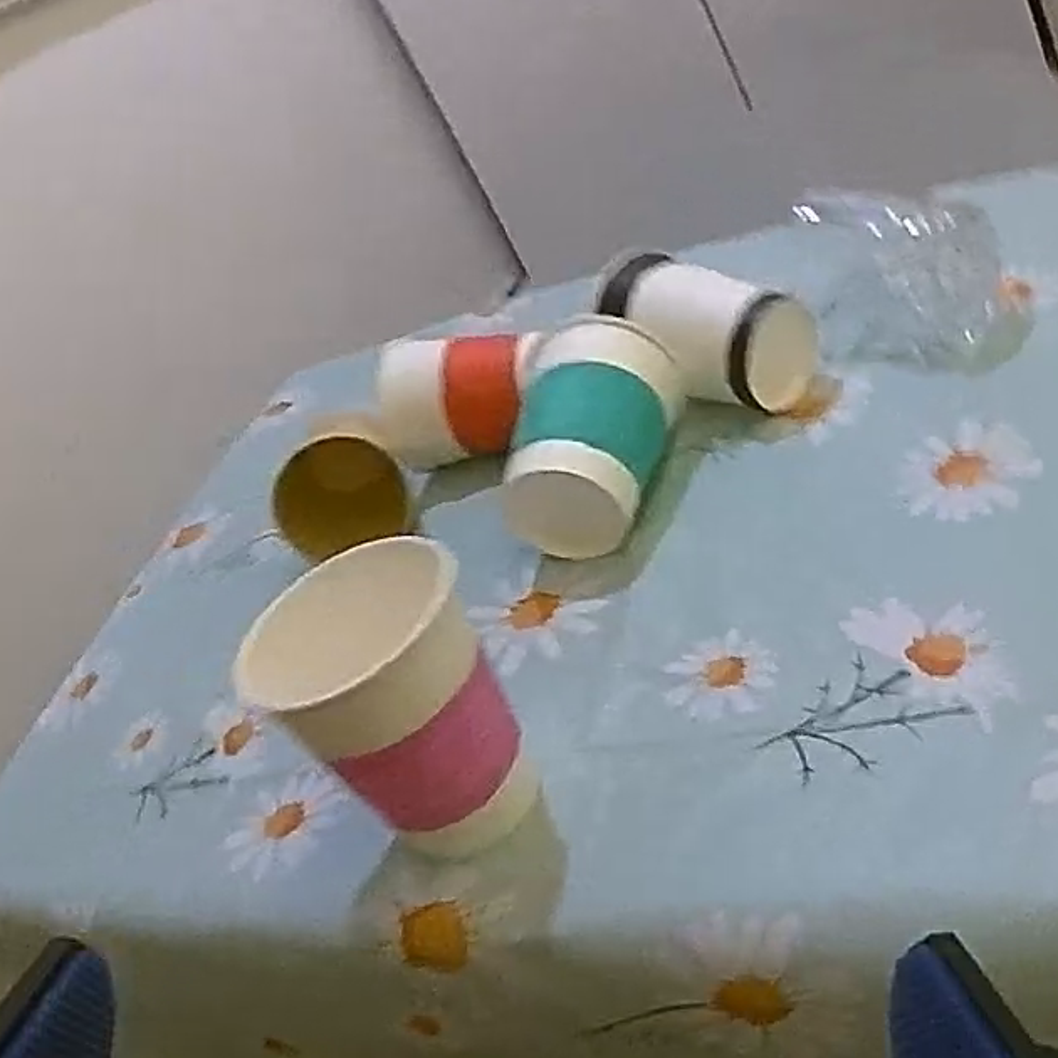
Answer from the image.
### If the left half of the photo were blacked out, could you still see the pink-banded paper cup at pixel <370, 662>?
(A) no
(B) yes
(A)

### If you cut out the pink-banded paper cup at pixel <370, 662> and the teal-banded cup at pixel <603, 397> and pasted them in a row reversing their left-to-right order, which would be leftmost, the teal-banded cup at pixel <603, 397> or the pink-banded paper cup at pixel <370, 662>?
(A) the pink-banded paper cup
(B) the teal-banded cup
(B)

### After mirroring the image top-to-bottom, which would appear higher, the teal-banded cup at pixel <603, 397> or the pink-banded paper cup at pixel <370, 662>?
(A) the teal-banded cup
(B) the pink-banded paper cup
(B)

